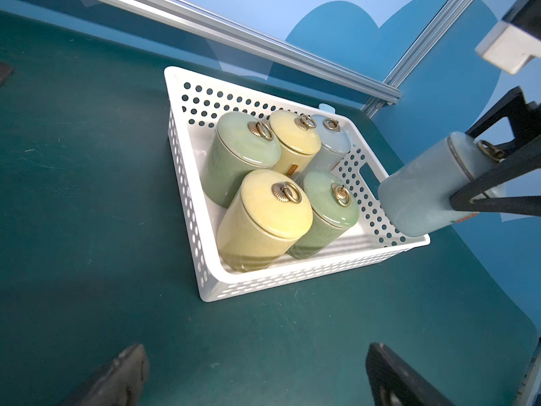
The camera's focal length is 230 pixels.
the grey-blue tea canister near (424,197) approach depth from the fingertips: 6.1 inches.
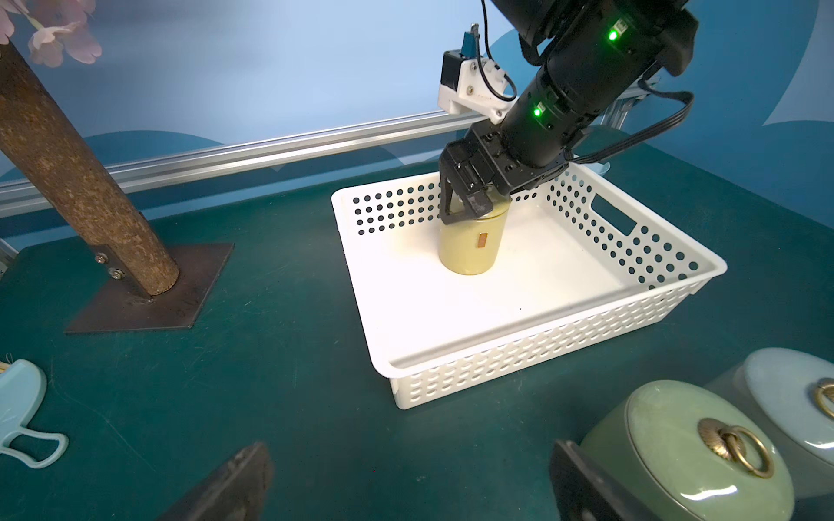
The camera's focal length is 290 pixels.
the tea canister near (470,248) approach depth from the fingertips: 10.2 inches.
